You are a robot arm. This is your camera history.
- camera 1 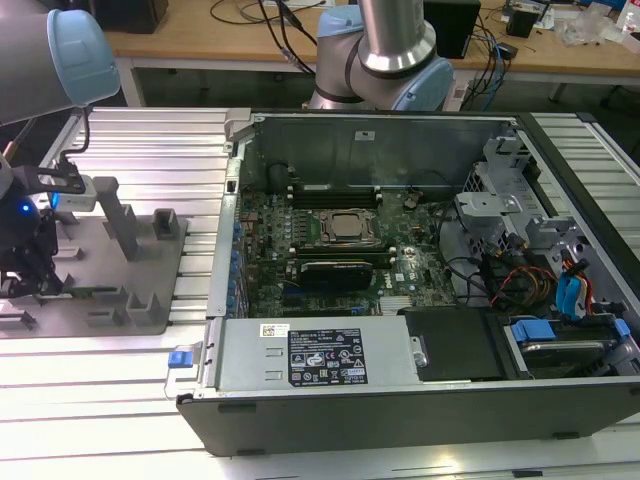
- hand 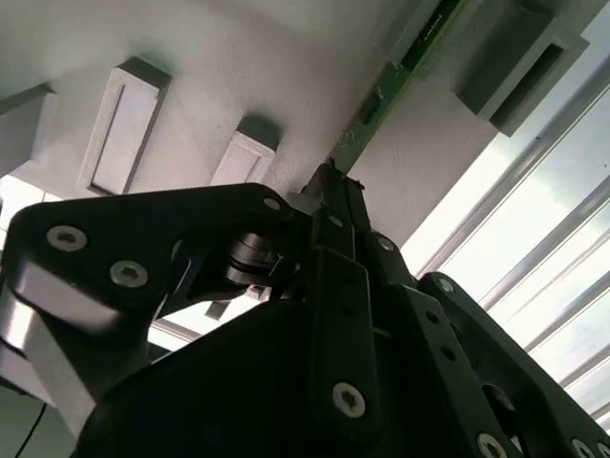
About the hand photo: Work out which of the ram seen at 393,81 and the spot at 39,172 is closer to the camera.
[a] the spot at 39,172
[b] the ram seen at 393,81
b
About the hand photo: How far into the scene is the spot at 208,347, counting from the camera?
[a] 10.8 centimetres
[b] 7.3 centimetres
b
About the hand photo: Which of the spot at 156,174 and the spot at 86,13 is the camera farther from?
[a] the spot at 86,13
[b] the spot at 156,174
b
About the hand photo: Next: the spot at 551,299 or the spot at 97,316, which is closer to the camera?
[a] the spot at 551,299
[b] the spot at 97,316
b
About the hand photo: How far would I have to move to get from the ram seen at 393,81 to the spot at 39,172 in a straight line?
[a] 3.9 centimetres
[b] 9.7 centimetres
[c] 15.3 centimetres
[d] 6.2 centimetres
c
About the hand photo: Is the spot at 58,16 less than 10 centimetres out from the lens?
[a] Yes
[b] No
b
